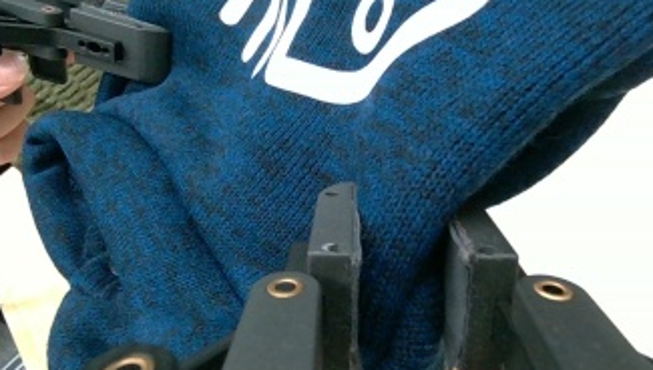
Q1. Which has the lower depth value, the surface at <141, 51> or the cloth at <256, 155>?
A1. The cloth at <256, 155> is in front.

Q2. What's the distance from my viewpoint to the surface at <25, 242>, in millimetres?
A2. The surface at <25, 242> sits about 451 mm away.

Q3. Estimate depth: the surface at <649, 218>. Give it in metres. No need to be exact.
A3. Looks like 0.24 m.

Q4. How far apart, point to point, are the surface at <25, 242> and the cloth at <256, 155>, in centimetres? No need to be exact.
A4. I get 44 cm.

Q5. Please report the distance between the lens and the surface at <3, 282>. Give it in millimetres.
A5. The surface at <3, 282> sits about 427 mm away.

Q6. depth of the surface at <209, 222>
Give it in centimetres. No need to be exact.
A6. 12 cm, roughly.

